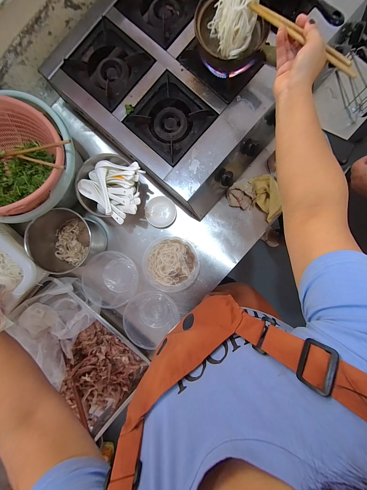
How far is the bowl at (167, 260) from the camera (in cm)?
53.6
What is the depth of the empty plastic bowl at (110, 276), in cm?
54.8
